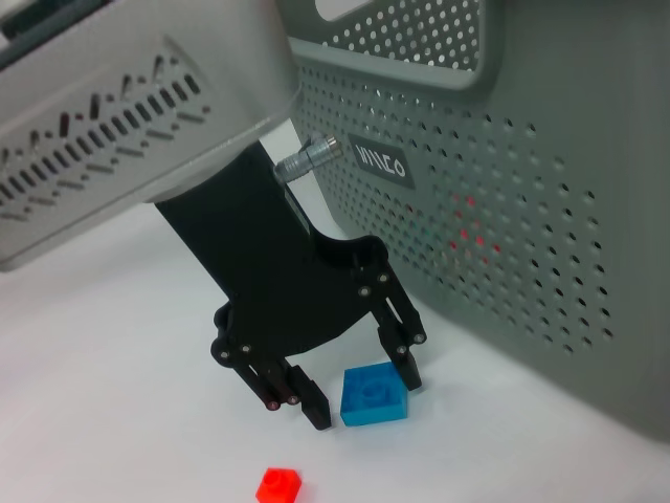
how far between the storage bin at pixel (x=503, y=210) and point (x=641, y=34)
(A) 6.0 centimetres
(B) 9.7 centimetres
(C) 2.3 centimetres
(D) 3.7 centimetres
B
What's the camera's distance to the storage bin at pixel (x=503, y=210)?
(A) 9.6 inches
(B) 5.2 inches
A
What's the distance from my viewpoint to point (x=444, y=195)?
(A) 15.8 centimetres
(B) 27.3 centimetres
B
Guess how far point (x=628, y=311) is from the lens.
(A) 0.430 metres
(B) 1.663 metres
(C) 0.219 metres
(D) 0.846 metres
C
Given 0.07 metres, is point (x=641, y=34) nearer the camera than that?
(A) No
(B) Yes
A
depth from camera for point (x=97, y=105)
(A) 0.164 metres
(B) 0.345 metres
A
